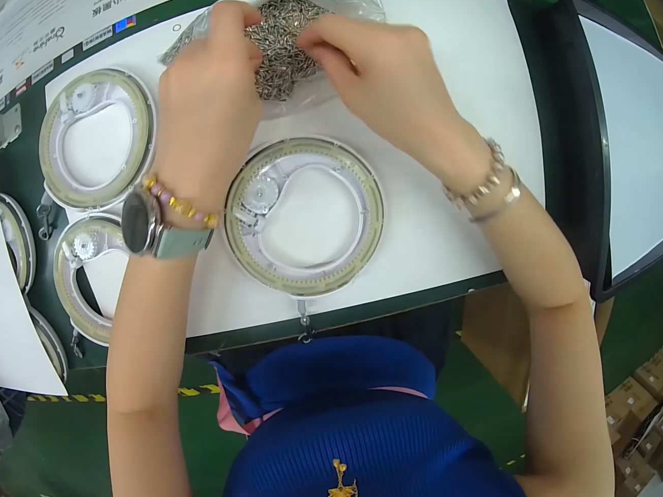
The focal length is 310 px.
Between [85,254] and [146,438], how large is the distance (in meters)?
0.17

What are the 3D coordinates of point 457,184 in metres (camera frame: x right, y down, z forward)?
(0.081, -0.042, 0.186)

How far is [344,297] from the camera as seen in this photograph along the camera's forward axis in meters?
0.29

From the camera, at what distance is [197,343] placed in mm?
284

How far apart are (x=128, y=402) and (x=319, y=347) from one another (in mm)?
244

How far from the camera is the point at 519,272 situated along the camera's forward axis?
0.23 m

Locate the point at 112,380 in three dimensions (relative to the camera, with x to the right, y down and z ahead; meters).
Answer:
(-0.166, 0.099, 0.178)

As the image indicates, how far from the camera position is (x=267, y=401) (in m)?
0.35

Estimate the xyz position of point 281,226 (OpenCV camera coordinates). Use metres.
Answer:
(-0.043, -0.019, 0.263)

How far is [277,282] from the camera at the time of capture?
0.834 feet

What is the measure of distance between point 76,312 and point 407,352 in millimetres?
405

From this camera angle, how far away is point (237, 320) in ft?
0.92

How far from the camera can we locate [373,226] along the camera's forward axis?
25.3cm

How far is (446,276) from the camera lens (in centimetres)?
30.0

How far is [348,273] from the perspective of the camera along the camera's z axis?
0.26 meters
